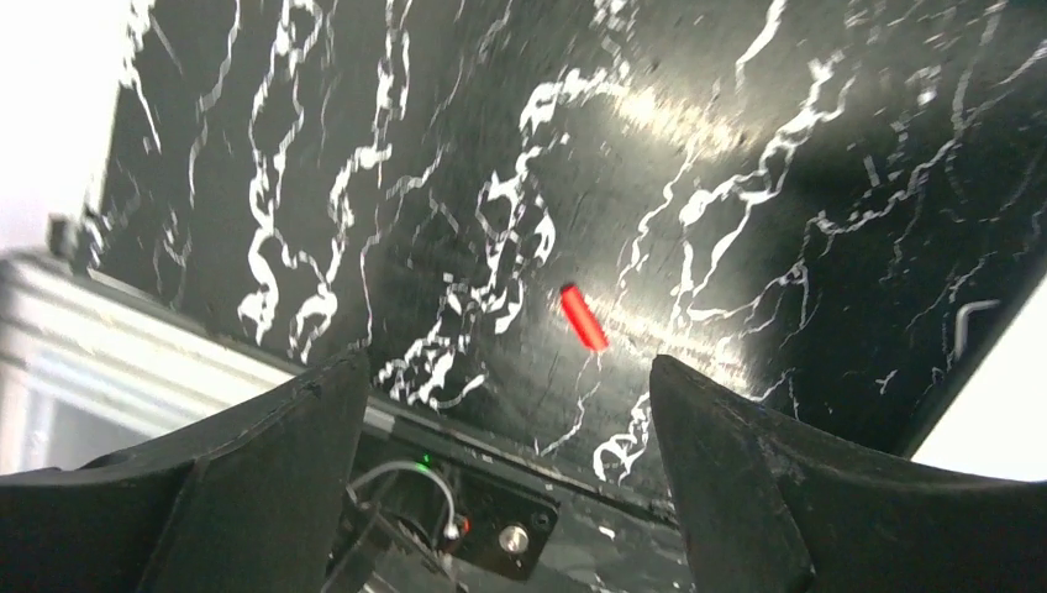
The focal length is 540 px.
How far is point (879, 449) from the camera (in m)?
0.33
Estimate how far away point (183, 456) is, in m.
0.07
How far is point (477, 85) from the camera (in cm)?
30.2
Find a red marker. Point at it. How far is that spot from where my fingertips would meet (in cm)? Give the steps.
Where the fingertips would meet: at (505, 365), depth ≈ 14.9 cm
Red marker: at (572, 302), depth ≈ 32.1 cm
Ahead = object depth - fingertip depth = 32.1 - 14.9 = 17.2 cm
Right of the fingertips ≈ 3.7 cm
Down from the fingertips ≈ -1.7 cm
Straight-line distance = √(ahead² + right² + down²) = √(17.2² + 3.7² + (-1.7)²) = 17.7 cm
